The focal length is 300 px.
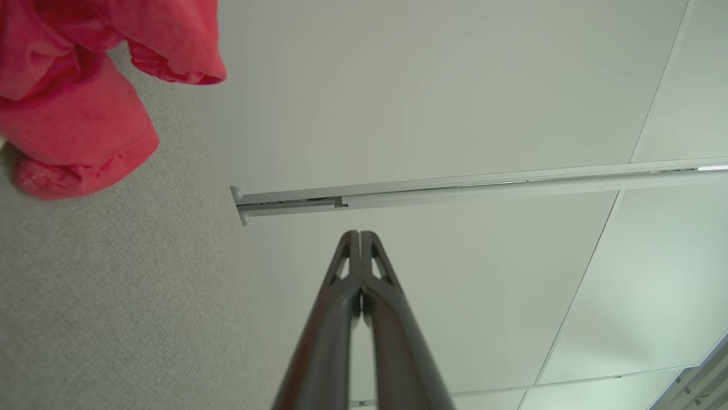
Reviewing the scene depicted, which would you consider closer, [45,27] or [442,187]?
[45,27]

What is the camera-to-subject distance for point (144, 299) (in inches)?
7.87

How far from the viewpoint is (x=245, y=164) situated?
0.72 metres

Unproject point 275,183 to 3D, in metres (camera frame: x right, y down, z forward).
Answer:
(-0.222, -0.053, 0.748)

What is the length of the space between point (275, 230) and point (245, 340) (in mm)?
471

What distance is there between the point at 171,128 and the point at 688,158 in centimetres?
120.1

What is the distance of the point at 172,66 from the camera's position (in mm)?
154

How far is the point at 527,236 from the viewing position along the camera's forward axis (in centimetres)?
87.9

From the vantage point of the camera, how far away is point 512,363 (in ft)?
3.91

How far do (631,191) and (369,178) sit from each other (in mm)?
770

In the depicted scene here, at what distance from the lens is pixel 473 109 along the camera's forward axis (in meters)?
0.69

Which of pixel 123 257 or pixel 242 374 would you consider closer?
pixel 123 257

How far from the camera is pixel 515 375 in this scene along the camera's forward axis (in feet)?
4.05

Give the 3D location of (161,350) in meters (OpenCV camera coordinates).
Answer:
(-0.149, 0.106, 0.208)

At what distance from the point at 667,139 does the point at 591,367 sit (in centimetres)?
107.7

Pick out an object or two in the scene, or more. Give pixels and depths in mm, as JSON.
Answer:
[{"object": "garment", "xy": [70, 89], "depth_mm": 127}]

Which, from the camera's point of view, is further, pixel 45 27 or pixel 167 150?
pixel 167 150

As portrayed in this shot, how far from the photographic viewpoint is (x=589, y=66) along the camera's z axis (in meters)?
0.66
